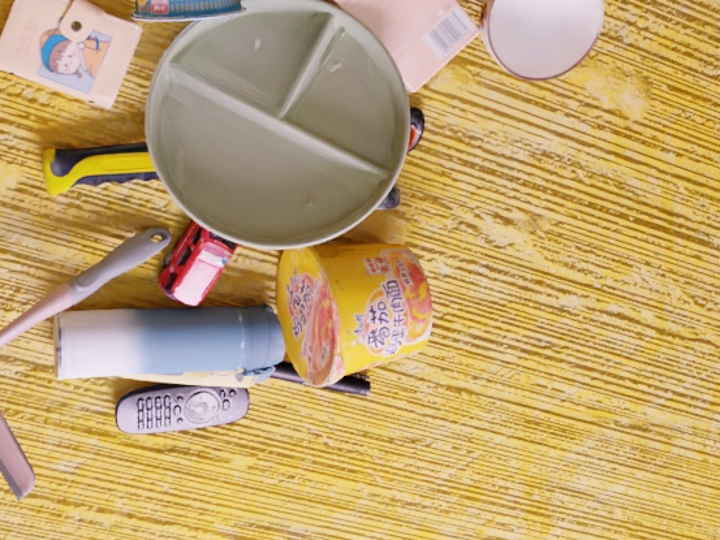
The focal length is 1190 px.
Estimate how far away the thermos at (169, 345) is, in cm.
113.8
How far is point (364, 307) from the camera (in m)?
1.08
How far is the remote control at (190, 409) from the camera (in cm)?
118.9
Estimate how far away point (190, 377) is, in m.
1.16
